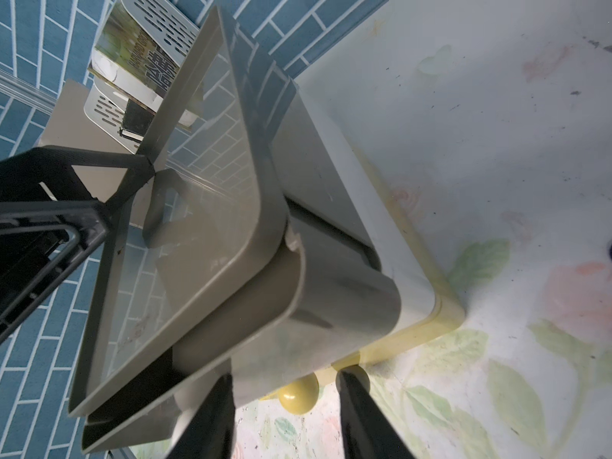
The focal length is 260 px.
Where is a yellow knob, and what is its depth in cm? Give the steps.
Location: (300, 393)
Edges: (282, 406), (319, 386)
Span in pixels = √((319 − 282)² + (406 − 386)²) = 42 px
Actual span ≈ 2.8 cm
Distance = focal length × actual span ÷ span in pixels = 260 × 2.8 ÷ 42 = 17.3 cm
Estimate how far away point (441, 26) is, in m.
0.304
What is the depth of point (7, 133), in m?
0.639
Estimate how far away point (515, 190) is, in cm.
21.1
